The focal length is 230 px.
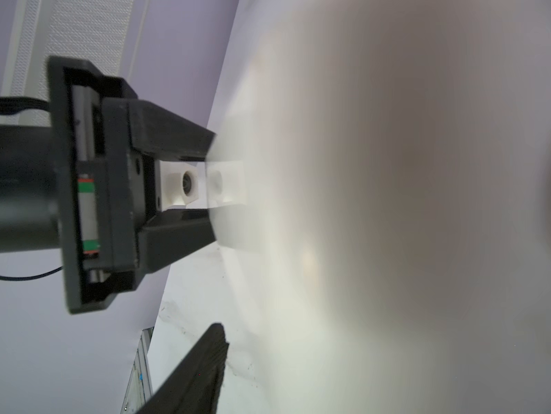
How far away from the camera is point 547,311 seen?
0.081 meters

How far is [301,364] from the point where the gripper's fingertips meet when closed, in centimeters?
9.2

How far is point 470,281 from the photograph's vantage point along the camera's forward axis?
0.100 metres

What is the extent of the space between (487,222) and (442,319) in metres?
0.047

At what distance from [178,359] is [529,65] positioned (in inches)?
17.14

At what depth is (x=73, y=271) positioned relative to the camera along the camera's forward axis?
11.0 cm

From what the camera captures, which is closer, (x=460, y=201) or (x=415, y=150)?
(x=460, y=201)

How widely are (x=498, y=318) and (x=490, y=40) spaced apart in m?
0.121

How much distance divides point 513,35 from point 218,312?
30.9 centimetres

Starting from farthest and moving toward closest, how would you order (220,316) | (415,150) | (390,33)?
(220,316) → (390,33) → (415,150)

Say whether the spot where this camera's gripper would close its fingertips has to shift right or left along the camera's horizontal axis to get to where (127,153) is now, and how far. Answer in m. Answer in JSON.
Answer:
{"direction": "left", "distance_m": 0.077}

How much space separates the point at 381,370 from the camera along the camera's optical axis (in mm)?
68

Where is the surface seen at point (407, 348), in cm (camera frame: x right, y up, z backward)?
(6.8, -6.8, -11.6)

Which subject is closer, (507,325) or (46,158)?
(507,325)

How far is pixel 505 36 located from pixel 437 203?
7.9cm

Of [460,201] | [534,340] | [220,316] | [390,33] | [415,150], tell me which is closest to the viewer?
[534,340]

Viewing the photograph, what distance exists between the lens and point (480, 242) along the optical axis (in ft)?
0.324

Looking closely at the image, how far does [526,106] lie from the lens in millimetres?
93

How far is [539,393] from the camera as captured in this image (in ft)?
0.262

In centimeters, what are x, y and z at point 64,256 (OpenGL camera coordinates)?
(-9.5, -2.1, -11.0)

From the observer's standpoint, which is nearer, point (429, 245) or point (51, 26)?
point (429, 245)

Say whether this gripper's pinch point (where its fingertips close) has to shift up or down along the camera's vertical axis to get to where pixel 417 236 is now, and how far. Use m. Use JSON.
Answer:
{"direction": "up", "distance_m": 0.035}

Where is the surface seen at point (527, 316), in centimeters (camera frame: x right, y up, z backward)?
(9.8, -4.0, -8.5)

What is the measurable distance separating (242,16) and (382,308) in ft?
1.416

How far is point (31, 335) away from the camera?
423mm

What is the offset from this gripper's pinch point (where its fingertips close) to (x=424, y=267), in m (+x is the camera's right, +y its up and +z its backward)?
(0.070, 0.020, -0.019)

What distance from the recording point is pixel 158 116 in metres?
0.121
